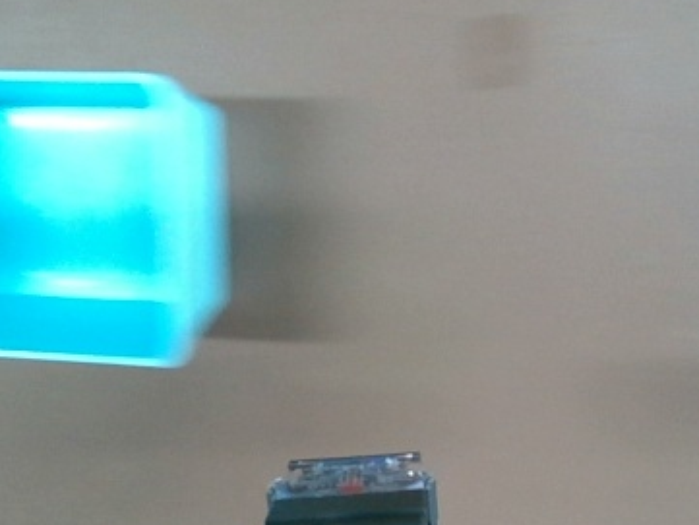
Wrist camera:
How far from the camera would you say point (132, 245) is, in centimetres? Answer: The depth is 36.0 cm.
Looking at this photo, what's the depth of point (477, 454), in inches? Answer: It's about 13.8 in away.
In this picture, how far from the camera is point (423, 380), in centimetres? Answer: It's 34.9 cm away.
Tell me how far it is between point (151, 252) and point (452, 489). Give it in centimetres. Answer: Roughly 18.2 cm in a straight line.
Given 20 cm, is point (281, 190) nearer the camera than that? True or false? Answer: False
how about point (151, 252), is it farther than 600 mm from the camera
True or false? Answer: False
